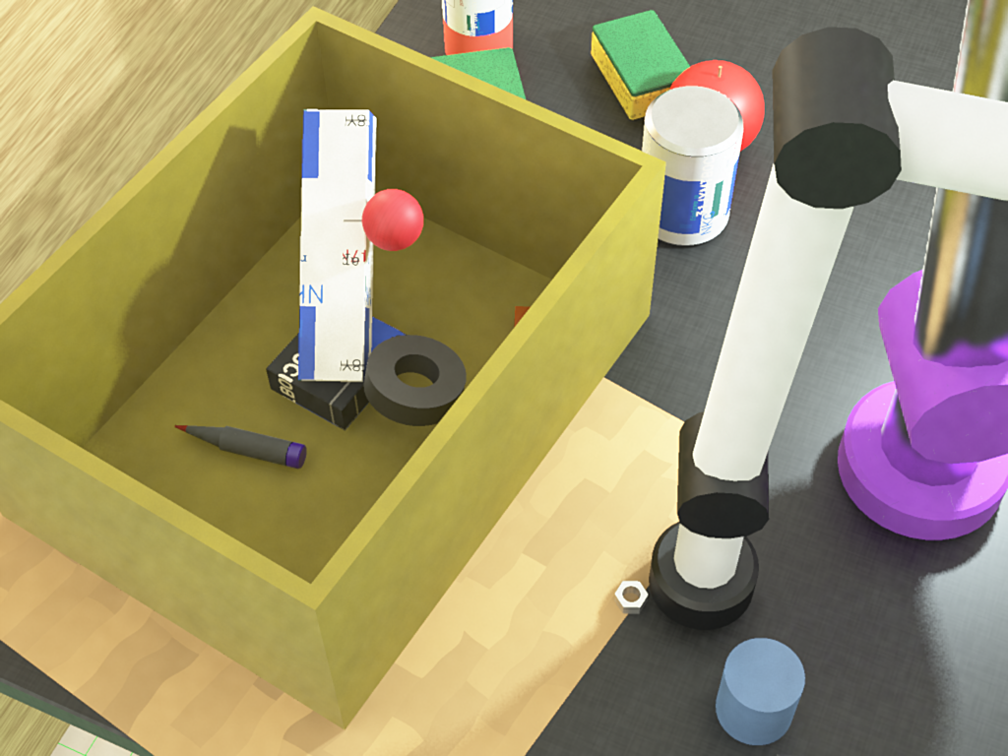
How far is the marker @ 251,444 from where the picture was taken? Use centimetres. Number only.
108.1
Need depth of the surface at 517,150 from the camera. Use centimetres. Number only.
109.5
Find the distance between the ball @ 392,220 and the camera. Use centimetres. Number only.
103.4
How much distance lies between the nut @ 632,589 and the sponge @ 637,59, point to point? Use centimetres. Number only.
49.1
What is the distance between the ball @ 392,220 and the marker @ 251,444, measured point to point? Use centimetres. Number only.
19.3
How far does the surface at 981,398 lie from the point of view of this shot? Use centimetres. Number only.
92.6
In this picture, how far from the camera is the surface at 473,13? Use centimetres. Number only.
127.7
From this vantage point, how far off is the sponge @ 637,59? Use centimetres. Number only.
128.9
